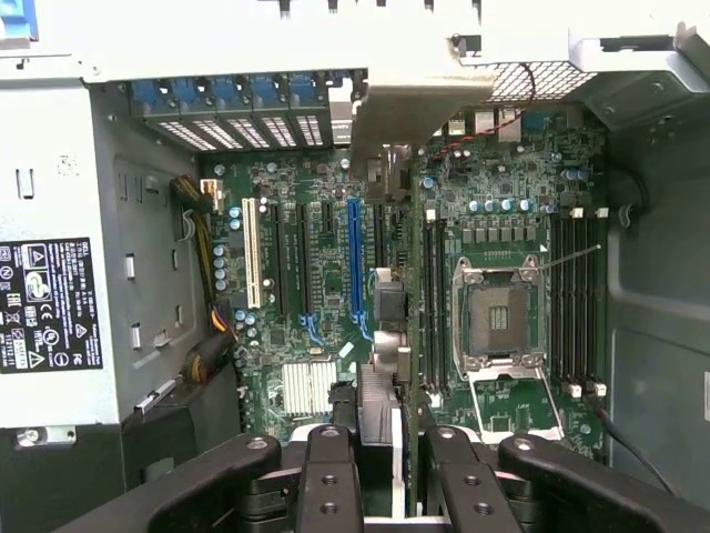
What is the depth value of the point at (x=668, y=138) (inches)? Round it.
11 inches.

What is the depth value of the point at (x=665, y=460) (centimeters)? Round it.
30 centimeters.

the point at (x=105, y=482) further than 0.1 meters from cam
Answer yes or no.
Yes.

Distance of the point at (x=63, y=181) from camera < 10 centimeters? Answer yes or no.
No.

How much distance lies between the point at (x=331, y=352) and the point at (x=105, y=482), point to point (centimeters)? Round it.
18 centimeters.

